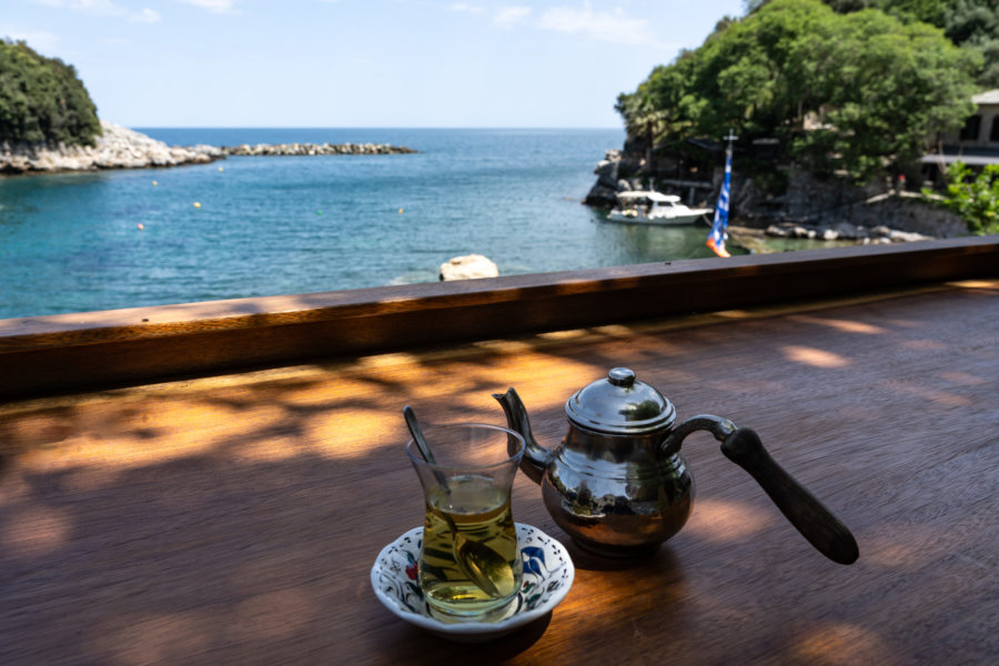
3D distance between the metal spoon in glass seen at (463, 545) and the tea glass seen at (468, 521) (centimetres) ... 1.3
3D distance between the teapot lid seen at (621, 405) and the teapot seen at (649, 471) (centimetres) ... 4.2
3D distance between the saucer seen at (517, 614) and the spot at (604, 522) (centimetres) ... 8.3
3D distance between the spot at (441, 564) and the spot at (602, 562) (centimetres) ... 12.8
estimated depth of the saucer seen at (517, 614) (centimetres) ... 44.6
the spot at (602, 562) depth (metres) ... 0.528
